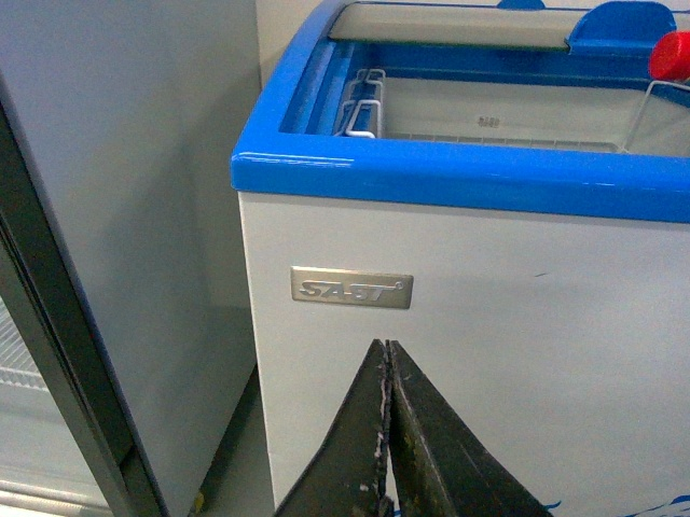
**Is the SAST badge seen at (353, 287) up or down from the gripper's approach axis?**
Down.

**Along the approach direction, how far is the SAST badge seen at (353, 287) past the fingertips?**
Approx. 0.143 m.

